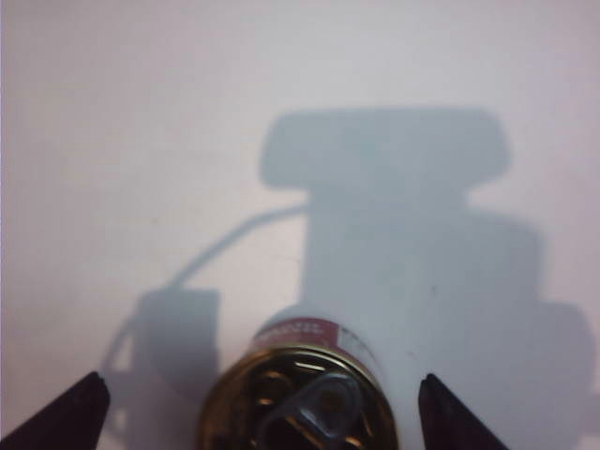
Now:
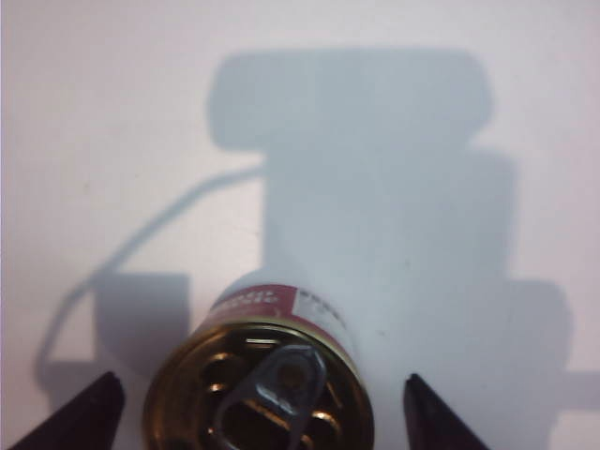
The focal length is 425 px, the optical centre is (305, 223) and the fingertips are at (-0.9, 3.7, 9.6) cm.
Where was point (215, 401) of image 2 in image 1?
[259, 416]
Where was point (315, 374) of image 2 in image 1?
[352, 403]
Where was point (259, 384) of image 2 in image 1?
[301, 405]
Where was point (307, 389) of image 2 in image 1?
[344, 416]
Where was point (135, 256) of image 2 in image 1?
[192, 280]
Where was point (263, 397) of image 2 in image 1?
[304, 417]
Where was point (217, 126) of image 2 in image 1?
[267, 169]
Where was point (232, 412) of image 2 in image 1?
[274, 426]
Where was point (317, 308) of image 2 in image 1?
[357, 346]
